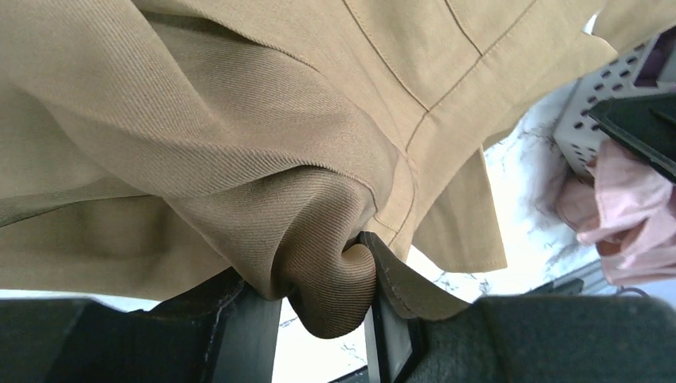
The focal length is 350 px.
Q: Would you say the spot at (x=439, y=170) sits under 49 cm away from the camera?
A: Yes.
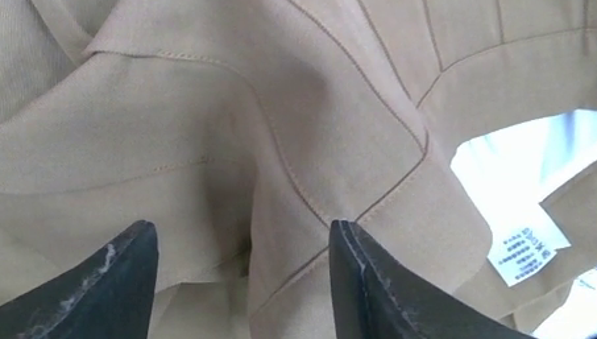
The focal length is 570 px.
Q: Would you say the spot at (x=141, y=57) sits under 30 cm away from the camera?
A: Yes.
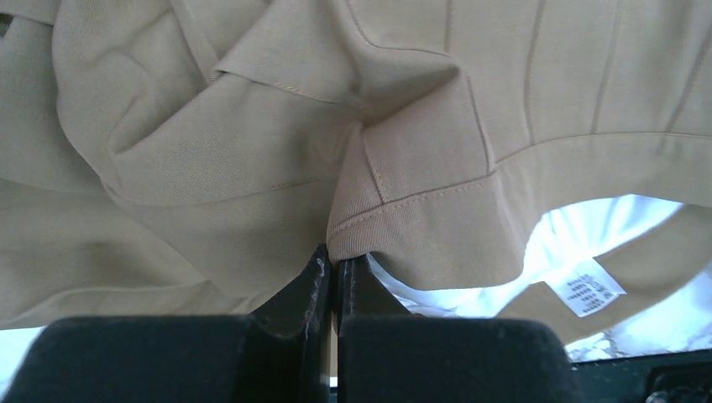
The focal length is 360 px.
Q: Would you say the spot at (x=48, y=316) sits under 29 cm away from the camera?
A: Yes.
